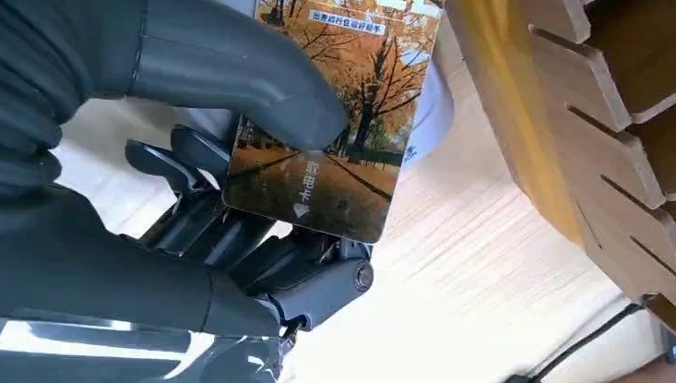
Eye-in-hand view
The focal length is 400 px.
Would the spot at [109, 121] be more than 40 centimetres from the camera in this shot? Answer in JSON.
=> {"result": false}
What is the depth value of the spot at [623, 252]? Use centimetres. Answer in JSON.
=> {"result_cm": 15.2}
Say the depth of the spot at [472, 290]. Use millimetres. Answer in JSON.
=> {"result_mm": 298}
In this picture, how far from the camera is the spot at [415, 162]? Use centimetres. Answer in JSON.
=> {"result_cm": 20.8}
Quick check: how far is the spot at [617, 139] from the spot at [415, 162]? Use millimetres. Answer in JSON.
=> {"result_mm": 106}
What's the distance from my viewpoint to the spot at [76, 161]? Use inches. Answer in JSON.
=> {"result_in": 6.3}
